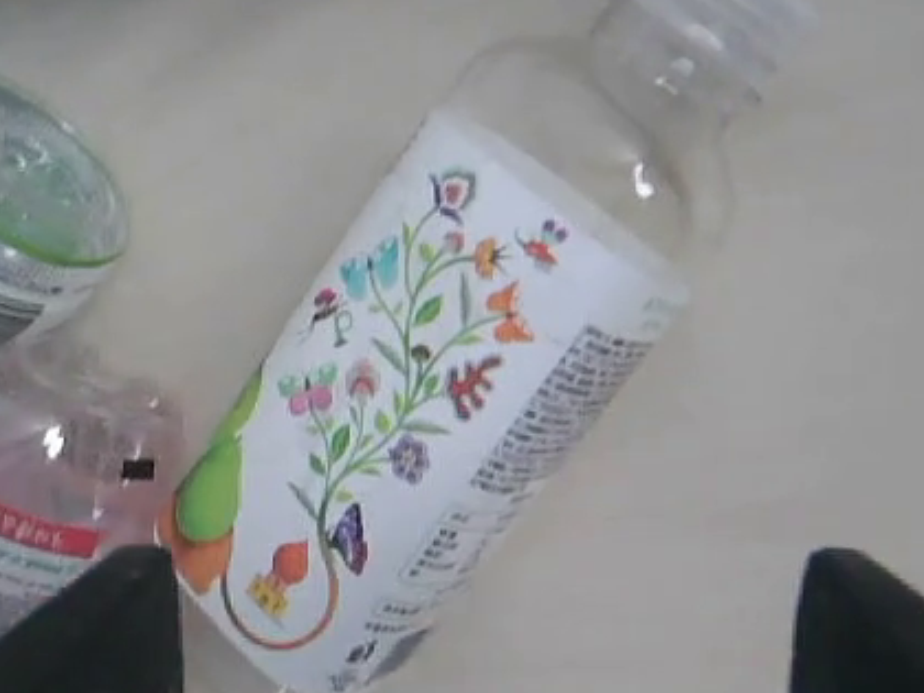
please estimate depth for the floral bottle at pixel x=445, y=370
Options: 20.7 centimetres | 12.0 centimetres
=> 20.7 centimetres
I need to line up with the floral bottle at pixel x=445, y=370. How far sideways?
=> left: 0.6 centimetres
